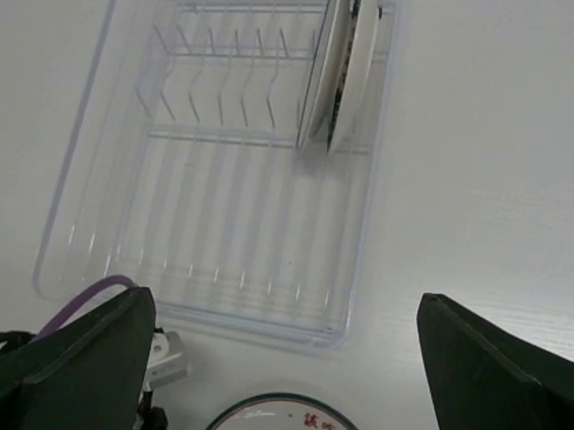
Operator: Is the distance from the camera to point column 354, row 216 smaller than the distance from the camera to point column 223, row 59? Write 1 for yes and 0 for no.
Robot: 1
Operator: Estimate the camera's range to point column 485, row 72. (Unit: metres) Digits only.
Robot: 0.572
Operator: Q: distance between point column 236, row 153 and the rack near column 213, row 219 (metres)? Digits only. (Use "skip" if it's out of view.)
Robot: 0.081
